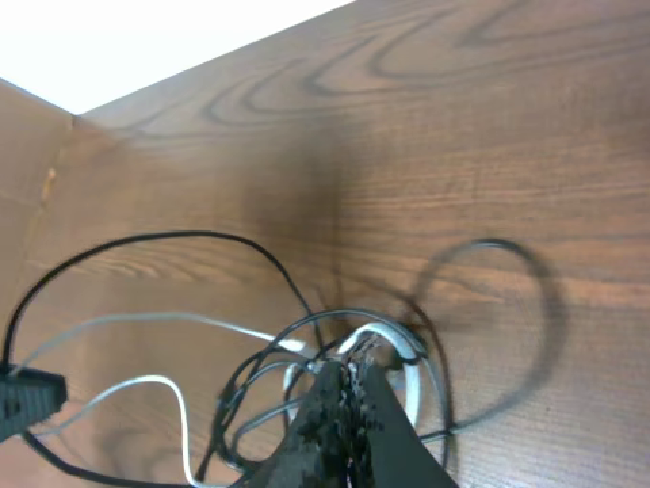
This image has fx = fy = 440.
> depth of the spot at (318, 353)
approximately 40.0 centimetres
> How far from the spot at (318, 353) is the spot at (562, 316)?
approximately 20.5 centimetres
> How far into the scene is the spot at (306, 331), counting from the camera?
approximately 42.2 centimetres
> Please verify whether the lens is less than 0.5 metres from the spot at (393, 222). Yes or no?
yes
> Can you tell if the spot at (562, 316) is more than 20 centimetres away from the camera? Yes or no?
yes
